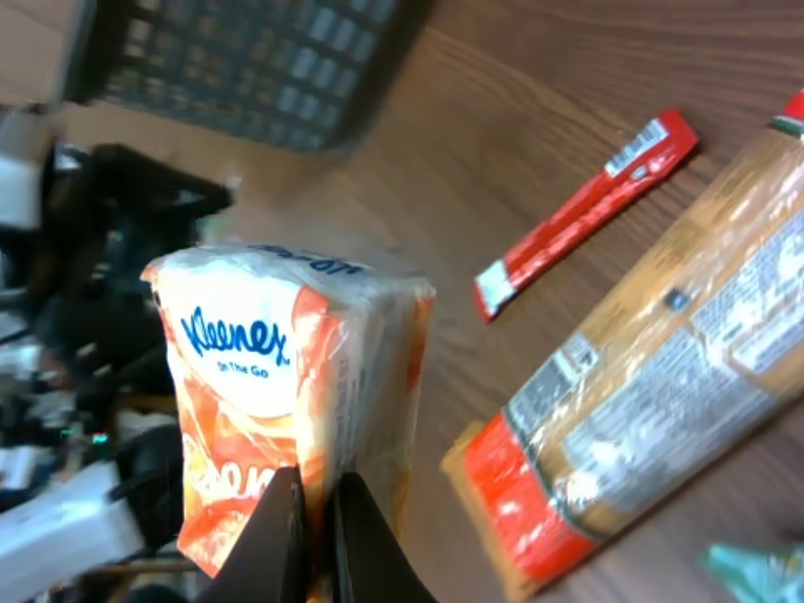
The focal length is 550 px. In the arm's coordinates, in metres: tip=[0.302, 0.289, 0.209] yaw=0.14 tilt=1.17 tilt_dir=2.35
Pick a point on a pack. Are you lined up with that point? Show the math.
Pack: at (282, 386)
Going straight down, the gripper lands at: (779, 517)
Gap right in the picture ≈ 0.004 m
Gap up in the picture ≈ 0.018 m
Picture right, in the arm's axes = (cos(yaw), sin(yaw)) = (cos(0.14), sin(0.14)) = (0.990, 0.140)
Picture up, in the arm's axes = (-sin(yaw), cos(yaw)) = (-0.140, 0.990)
Move = gap right * picture right + gap up * picture up = 0.004 * (0.990, 0.140) + 0.018 * (-0.140, 0.990) = (0.001, 0.018) m
Goal = tip + move = (0.302, 0.289) + (0.001, 0.018) = (0.303, 0.307) m
Length of the move = sqrt(0.001^2 + 0.018^2) = 0.018 m
Lined up (within 0.02 m)? 0.018 < 0.02, so yes
